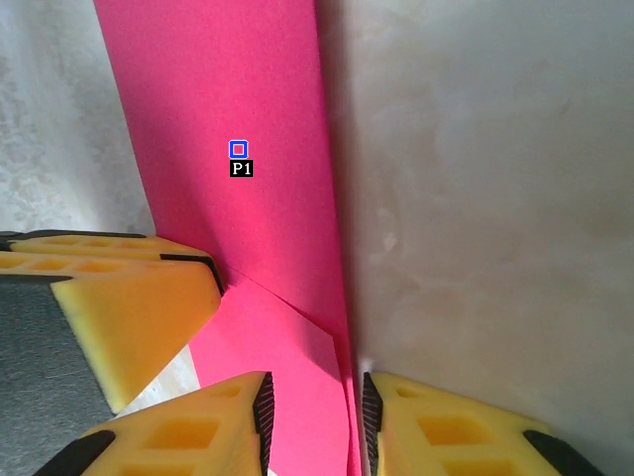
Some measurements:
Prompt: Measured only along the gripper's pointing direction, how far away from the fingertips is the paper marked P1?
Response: 3 cm

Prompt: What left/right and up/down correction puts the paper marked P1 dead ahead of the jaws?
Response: 2 cm left / 5 cm up

